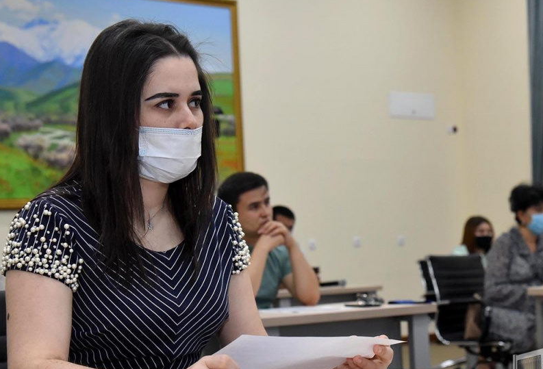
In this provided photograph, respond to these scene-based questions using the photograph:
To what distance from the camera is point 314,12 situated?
7.73 metres

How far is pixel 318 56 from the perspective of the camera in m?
7.71

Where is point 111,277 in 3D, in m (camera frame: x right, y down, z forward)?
(-0.27, 0.16, 1.40)

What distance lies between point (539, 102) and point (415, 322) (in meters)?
4.88

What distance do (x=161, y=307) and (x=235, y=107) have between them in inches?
225

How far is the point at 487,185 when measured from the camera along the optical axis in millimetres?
8309

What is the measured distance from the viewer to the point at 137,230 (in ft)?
4.88

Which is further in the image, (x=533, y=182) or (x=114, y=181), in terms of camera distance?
(x=533, y=182)

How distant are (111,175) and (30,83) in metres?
4.99

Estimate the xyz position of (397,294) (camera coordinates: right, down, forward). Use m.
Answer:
(1.21, 1.06, 7.88)

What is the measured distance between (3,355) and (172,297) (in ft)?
1.50

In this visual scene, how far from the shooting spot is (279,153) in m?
7.34

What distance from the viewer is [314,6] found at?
25.4ft

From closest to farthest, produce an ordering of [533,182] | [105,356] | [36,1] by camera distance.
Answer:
[105,356], [36,1], [533,182]

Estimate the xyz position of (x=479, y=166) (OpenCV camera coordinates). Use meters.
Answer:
(2.12, -0.19, 8.39)

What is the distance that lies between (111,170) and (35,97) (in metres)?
4.98

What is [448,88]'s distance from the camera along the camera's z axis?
8.52 meters

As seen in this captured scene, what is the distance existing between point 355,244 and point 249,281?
6.10m

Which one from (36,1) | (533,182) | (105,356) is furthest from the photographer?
(533,182)

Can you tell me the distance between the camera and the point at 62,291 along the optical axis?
1.34 meters

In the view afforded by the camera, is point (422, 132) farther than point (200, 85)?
Yes

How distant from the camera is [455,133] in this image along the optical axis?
853 cm

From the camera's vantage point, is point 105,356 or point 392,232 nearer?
point 105,356
